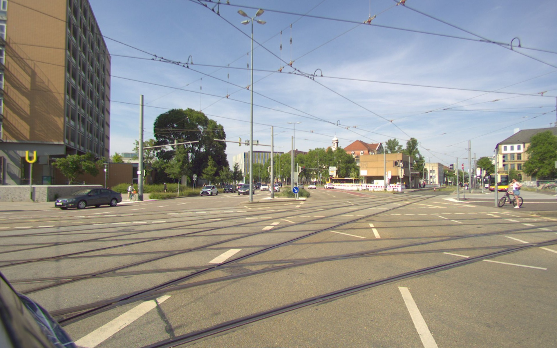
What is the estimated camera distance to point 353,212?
1438 centimetres

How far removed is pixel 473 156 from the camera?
39.9m

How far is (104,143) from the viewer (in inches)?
3055

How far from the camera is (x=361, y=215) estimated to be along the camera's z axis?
13.2 m

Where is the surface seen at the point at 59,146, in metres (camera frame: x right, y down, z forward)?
(-33.68, -4.05, 45.33)

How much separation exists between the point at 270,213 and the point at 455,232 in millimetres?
8241

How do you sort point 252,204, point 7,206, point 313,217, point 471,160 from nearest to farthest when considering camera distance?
point 313,217, point 252,204, point 7,206, point 471,160

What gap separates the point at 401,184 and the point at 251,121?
4307 centimetres

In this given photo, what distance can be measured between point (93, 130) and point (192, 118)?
2160 cm

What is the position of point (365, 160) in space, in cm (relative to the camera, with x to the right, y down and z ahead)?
(2065, -281, 6535)

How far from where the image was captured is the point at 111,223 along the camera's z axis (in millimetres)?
10947

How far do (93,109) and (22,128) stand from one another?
916 inches

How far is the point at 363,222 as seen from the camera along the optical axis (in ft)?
35.2

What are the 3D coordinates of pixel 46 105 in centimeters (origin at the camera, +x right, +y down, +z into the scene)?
(-3517, -1018, 4463)

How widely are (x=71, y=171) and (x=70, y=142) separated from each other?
8.76 m

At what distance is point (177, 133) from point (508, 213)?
6694 centimetres

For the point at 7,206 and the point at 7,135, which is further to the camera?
the point at 7,135

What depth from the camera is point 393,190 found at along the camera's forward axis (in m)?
43.8

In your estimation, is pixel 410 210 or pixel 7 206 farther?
pixel 7 206

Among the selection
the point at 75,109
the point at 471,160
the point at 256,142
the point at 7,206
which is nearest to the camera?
the point at 7,206

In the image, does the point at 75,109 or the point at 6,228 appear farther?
the point at 75,109

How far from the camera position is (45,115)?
4452 centimetres

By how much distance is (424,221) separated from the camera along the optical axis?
1118 centimetres
